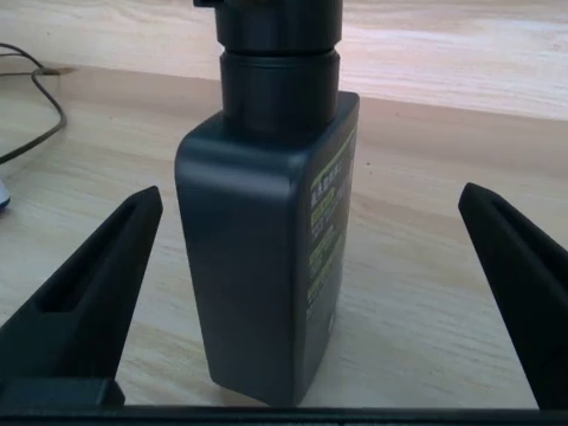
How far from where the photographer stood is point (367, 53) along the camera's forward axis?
1.247 ft

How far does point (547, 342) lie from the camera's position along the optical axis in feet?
0.257

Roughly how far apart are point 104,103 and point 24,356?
41.6 centimetres

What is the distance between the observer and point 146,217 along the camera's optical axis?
103mm

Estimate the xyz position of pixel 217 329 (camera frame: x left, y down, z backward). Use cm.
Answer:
(2.0, 3.6, -11.8)

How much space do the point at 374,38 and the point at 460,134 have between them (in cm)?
12.6

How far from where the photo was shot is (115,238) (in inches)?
3.72

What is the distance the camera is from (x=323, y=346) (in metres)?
0.146

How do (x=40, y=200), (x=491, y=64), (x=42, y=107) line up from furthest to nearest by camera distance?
(x=42, y=107) → (x=491, y=64) → (x=40, y=200)

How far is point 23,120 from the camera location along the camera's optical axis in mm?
383

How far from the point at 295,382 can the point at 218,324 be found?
0.103 ft

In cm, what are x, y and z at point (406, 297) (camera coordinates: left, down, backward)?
(-5.7, 3.9, -18.0)

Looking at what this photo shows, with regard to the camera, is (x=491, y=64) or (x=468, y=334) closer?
(x=468, y=334)

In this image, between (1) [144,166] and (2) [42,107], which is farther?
(2) [42,107]

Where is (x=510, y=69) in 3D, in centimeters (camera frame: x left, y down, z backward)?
(-20.0, -12.7, -33.8)

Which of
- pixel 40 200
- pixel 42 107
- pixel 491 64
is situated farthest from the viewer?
pixel 42 107

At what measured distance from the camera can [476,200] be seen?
0.108 m

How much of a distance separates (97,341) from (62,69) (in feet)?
1.940

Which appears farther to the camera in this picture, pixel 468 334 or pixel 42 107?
pixel 42 107

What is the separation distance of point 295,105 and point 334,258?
58mm

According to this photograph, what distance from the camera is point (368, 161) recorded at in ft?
0.973

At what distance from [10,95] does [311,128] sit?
50.0 cm

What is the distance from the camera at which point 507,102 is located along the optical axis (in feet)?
1.163
